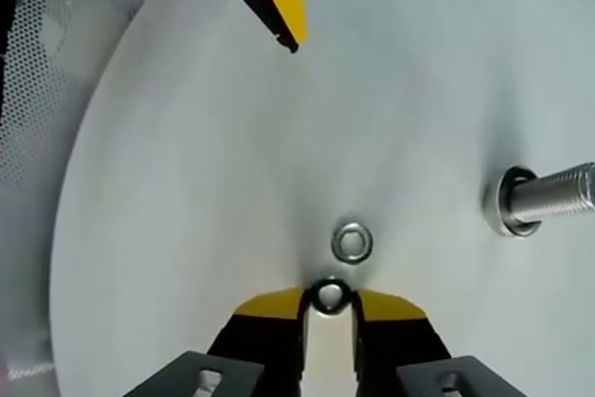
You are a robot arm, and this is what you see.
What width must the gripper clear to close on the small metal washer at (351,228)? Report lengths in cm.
1.8 cm
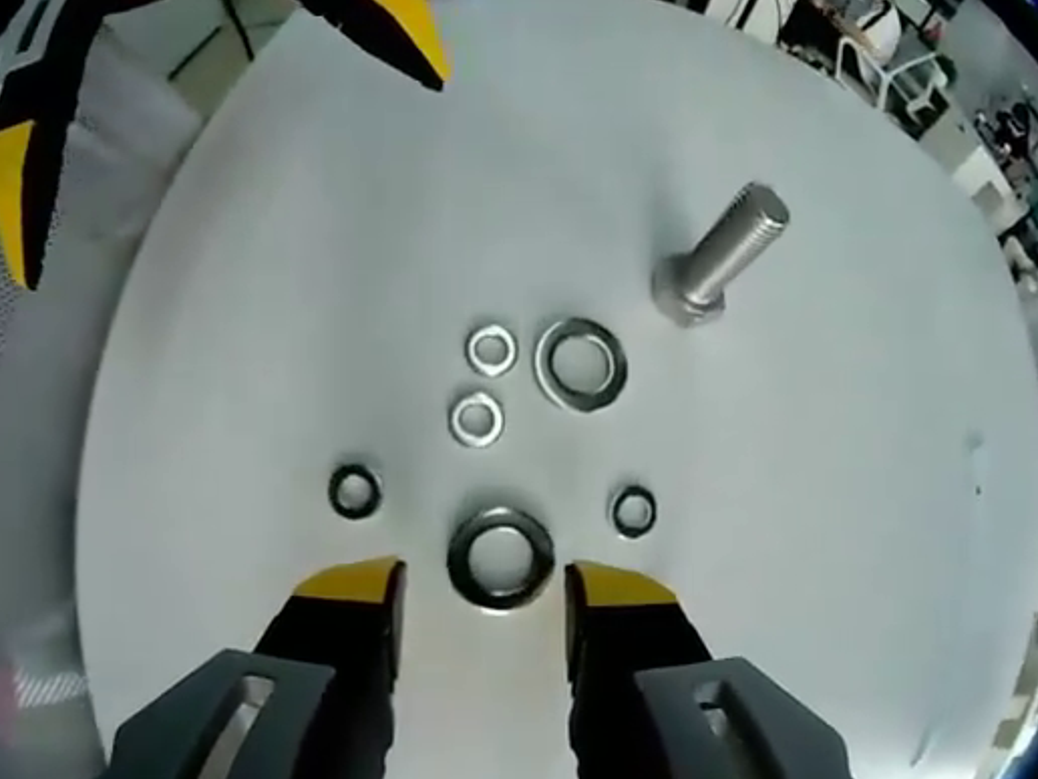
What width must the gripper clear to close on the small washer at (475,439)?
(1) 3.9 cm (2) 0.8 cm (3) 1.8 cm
(3) 1.8 cm
